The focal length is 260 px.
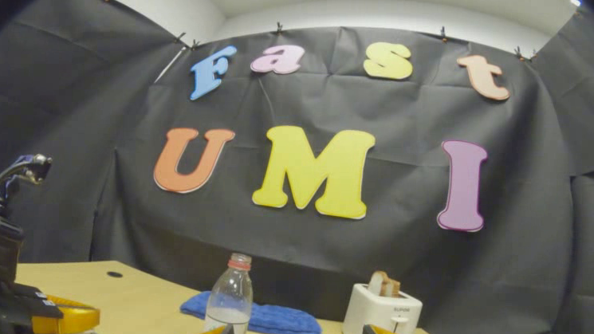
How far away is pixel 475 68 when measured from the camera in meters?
0.760

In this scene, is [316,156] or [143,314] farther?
[316,156]

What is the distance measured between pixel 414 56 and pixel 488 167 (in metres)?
0.602

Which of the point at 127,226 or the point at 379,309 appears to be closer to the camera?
the point at 379,309

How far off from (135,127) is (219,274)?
0.950 meters

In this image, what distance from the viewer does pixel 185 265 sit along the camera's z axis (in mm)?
770

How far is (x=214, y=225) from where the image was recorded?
79.2cm

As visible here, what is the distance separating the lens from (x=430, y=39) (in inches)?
35.99

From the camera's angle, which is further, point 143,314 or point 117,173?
point 117,173

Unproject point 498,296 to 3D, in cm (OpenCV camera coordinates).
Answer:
(57.6, 37.0, 45.4)

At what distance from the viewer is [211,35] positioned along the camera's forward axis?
146.7 centimetres

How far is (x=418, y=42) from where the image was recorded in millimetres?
922

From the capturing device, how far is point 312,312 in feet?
2.092

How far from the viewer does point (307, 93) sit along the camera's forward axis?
92.8 cm

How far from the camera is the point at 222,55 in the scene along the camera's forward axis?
1238 millimetres

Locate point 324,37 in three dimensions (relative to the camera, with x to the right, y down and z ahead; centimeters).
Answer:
(12.1, -72.7, 108.0)

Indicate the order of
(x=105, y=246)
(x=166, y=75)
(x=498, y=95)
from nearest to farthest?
(x=498, y=95), (x=105, y=246), (x=166, y=75)

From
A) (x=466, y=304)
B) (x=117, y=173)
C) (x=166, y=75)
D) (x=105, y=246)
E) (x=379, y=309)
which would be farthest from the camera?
(x=166, y=75)

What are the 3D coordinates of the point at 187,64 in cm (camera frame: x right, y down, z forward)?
(-64.2, -73.7, 132.0)

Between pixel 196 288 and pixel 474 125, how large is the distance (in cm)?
112.9

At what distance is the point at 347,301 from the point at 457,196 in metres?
0.467

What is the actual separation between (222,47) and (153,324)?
1.485 m

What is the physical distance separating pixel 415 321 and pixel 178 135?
1.127 m
